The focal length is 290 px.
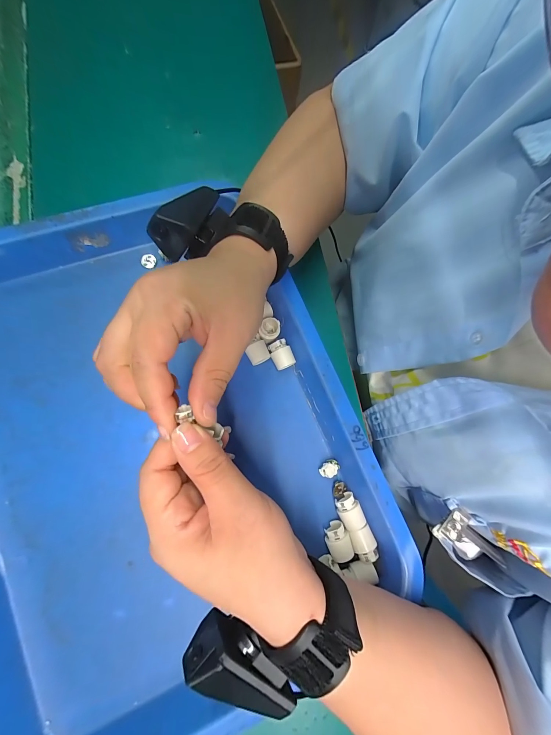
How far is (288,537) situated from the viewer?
15.0 centimetres

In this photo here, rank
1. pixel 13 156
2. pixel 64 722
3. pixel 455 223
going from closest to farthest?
pixel 455 223, pixel 64 722, pixel 13 156

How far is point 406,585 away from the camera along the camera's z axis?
22.8 cm

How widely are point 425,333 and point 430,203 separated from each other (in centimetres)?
8.7

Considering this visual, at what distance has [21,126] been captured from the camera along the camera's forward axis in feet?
1.068

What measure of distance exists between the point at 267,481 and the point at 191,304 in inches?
7.46

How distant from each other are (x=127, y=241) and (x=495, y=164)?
1.003ft

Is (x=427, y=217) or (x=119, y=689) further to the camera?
(x=119, y=689)

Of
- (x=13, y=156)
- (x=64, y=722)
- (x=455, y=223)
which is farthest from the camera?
(x=13, y=156)

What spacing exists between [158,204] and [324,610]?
342 millimetres

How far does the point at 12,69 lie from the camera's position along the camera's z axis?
34.2cm

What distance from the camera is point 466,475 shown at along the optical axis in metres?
0.189

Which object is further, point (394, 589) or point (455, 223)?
point (394, 589)

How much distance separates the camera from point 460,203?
177mm

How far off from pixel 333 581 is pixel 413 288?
0.202 metres

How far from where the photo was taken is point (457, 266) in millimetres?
187

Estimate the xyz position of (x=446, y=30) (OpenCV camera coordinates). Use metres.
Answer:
(0.109, -0.215, 0.183)

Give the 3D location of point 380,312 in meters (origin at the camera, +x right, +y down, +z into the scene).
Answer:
(0.086, -0.045, 0.235)

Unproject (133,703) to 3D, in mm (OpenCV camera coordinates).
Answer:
(-112, 266, 227)

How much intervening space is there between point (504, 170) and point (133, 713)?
452mm

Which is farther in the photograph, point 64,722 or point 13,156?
point 13,156

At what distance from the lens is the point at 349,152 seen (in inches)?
9.84

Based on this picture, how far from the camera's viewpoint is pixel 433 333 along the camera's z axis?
0.208 metres
